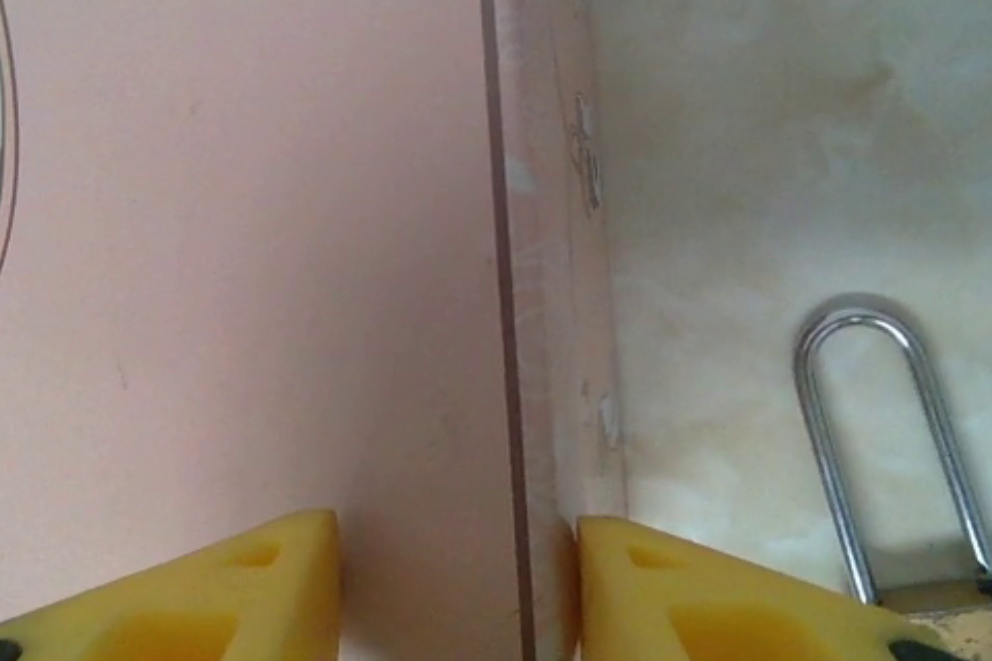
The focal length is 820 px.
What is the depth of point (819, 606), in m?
0.069
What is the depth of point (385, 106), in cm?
9.3
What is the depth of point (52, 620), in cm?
6.8
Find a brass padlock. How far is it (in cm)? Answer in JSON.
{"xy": [982, 614], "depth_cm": 14.0}
